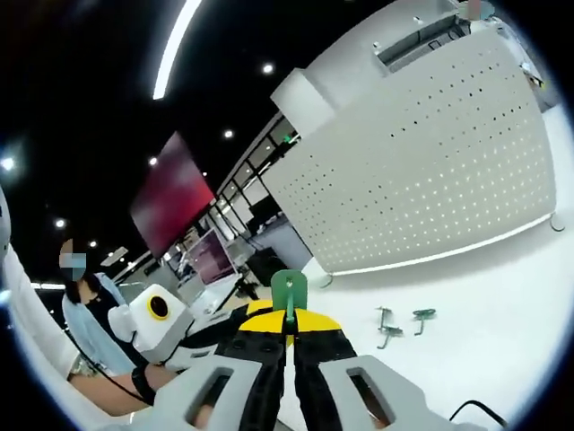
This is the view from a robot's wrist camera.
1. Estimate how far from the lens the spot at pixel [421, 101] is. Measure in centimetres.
20.7 cm
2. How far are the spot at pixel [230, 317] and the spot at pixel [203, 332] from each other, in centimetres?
3.6 cm
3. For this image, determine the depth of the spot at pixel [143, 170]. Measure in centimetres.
270.7 cm
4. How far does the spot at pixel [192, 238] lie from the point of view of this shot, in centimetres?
499.0 cm
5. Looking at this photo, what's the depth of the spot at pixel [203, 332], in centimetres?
15.3 cm
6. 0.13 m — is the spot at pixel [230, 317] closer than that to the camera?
No
